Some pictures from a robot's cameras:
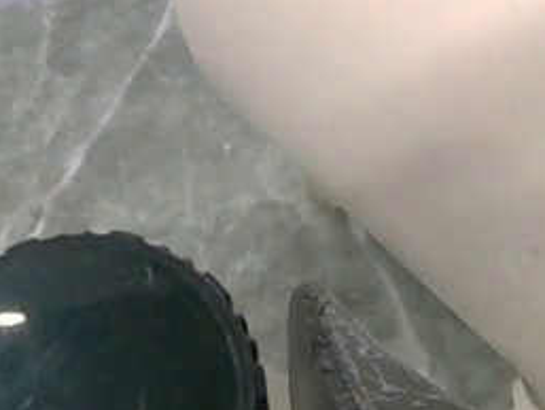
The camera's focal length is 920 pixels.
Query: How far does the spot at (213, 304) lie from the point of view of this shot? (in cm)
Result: 9.1 cm.
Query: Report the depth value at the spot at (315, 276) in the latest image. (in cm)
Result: 38.6 cm.
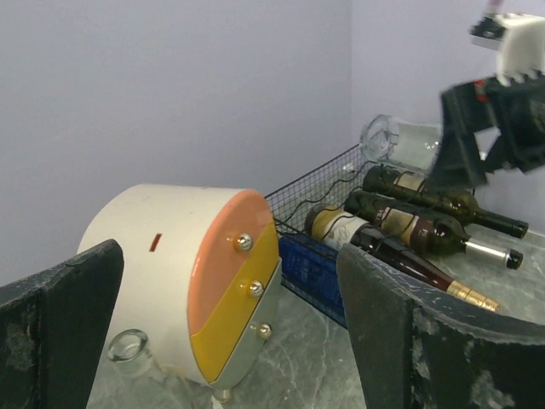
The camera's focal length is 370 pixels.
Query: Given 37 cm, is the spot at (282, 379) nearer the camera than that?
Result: No.
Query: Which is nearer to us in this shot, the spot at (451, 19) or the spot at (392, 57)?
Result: The spot at (451, 19).
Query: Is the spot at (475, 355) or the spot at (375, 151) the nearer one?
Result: The spot at (475, 355).
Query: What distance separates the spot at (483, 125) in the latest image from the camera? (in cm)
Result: 37.4 cm.
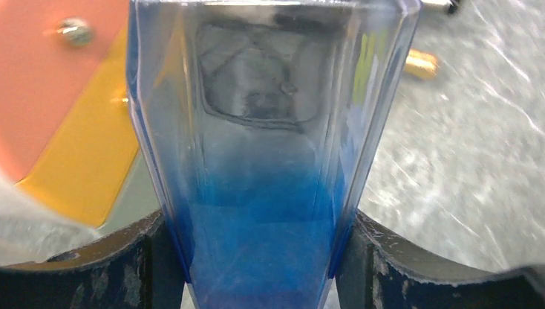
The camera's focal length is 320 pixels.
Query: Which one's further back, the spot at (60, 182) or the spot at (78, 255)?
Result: The spot at (60, 182).
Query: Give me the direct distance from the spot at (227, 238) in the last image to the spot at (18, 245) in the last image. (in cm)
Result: 45.6 cm.
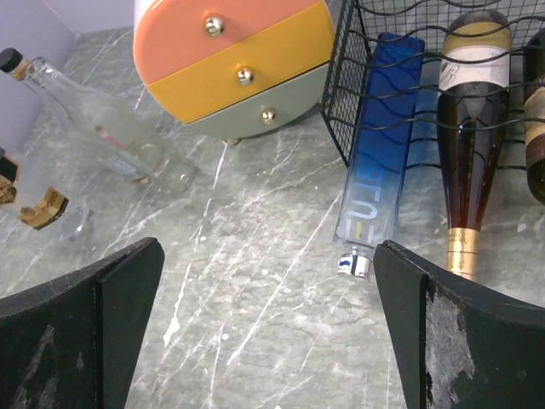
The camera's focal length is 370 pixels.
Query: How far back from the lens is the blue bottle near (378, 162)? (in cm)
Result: 40.3 cm.
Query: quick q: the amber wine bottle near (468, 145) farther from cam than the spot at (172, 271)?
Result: No.
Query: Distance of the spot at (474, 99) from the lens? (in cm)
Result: 38.5 cm.
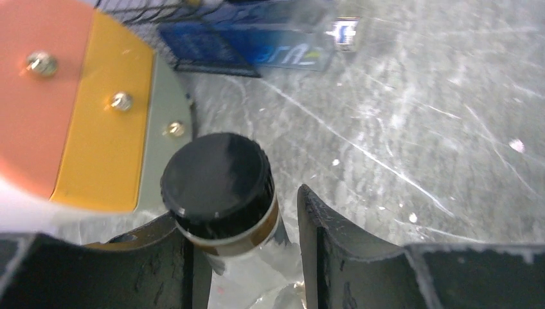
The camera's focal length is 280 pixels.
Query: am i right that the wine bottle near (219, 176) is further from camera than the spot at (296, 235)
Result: No.
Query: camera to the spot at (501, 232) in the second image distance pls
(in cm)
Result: 64.7 cm.
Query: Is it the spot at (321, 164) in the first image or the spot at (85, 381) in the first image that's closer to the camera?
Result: The spot at (85, 381) in the first image.
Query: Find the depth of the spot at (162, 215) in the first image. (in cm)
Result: 41.1 cm.
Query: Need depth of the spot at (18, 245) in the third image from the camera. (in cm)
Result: 41.2 cm.
